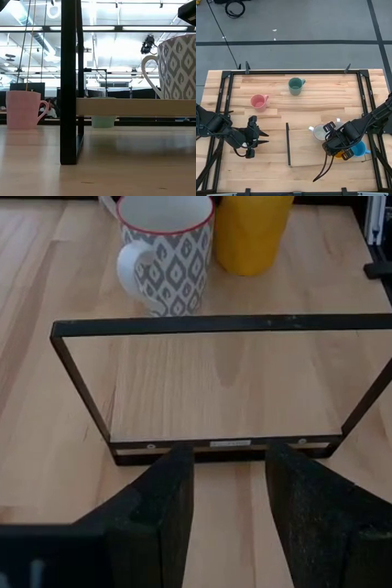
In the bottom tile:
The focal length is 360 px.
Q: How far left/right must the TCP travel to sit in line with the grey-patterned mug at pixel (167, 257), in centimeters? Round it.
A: 4 left
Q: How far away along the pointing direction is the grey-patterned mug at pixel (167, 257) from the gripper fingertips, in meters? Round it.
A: 0.23
